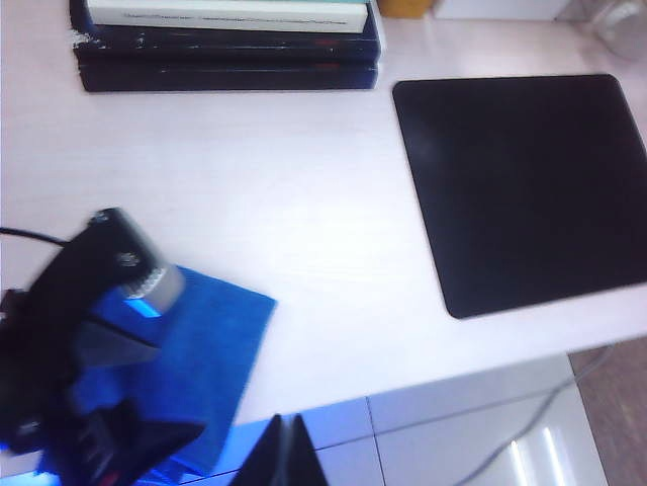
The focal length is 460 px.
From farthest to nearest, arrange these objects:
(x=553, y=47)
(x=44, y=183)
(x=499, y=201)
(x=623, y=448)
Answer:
(x=623, y=448), (x=553, y=47), (x=499, y=201), (x=44, y=183)

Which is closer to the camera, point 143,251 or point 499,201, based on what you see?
point 143,251

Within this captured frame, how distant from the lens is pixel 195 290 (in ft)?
1.263

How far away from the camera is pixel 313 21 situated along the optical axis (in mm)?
453

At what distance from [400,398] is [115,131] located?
39.91 inches

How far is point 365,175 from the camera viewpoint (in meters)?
0.484

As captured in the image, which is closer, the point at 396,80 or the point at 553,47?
the point at 396,80

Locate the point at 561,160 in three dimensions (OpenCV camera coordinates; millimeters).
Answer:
(276, -96, 549)

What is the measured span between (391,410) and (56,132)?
103.4cm

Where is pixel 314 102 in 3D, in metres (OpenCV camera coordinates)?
(-0.016, -0.150, 0.497)

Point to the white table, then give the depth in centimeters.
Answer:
(304, 203), 45.9 centimeters

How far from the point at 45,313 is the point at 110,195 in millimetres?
196

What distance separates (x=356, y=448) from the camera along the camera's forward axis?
115.6cm

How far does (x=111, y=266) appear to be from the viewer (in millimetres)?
239

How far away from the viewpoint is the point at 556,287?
1.624 feet

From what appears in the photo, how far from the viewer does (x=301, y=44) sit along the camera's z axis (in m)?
0.458

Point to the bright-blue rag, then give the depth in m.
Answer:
(203,349), 0.370 m

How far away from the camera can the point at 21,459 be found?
1.126ft

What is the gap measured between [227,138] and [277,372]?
23.2 centimetres
